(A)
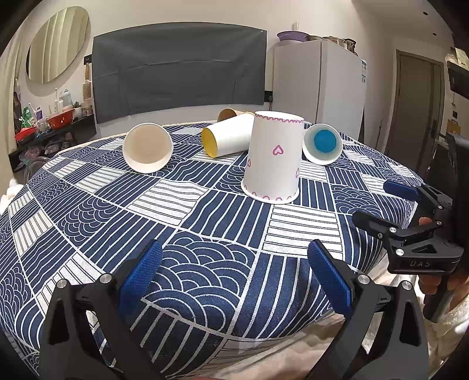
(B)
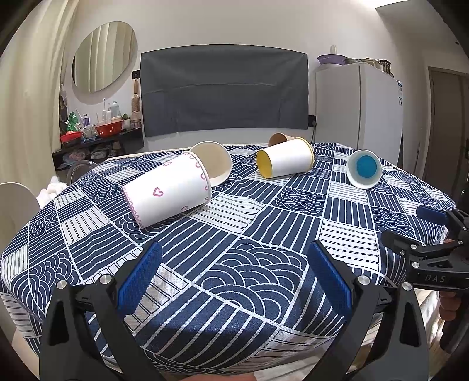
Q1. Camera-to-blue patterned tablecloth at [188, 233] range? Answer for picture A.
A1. Somewhere near 15 cm.

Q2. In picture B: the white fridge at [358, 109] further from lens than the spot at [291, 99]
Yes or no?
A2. No.

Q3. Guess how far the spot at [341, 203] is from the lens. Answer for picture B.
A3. Looks like 24 cm.

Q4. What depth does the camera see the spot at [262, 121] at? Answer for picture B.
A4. Estimated at 115 cm.

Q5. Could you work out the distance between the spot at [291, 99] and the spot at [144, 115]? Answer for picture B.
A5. ~101 cm

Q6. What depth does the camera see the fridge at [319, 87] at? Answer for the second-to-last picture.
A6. Approximately 79 cm.

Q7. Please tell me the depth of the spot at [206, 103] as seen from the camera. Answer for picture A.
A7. 106 cm or so.

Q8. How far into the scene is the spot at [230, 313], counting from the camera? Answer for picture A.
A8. Around 9 cm.

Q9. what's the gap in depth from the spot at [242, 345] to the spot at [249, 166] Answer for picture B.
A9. The gap is 31 cm.

